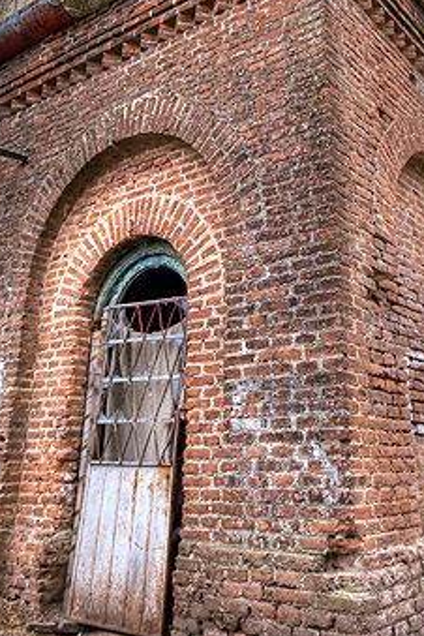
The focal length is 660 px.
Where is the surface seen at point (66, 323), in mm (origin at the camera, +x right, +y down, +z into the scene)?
(-1348, 12, 6434)

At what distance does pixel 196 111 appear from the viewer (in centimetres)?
543

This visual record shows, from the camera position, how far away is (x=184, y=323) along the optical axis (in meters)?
5.79

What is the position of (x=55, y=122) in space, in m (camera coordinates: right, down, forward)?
(-1.65, -2.07, 6.87)

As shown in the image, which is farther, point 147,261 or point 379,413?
point 147,261

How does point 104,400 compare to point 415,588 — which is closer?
point 415,588

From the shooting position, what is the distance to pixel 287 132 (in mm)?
4741

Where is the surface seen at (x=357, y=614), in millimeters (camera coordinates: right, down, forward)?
(831, 1625, 4053)

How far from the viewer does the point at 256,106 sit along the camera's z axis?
16.3ft

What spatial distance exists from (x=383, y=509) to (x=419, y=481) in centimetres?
108

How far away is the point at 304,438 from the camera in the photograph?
173 inches

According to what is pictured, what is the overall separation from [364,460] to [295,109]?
2.47 meters

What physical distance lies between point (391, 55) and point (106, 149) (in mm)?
2801

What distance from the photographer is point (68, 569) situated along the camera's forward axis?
20.0 feet

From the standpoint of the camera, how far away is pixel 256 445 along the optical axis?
15.2 feet

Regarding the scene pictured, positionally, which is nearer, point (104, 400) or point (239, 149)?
point (239, 149)

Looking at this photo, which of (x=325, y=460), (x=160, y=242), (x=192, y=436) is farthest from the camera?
(x=160, y=242)

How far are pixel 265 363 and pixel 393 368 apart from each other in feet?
3.21

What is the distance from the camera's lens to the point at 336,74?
15.4ft

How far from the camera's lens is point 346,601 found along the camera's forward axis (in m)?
4.09

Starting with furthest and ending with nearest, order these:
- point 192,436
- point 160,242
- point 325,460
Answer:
point 160,242 > point 192,436 > point 325,460

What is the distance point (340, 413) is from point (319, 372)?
0.93 ft

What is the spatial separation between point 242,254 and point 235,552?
1.96m
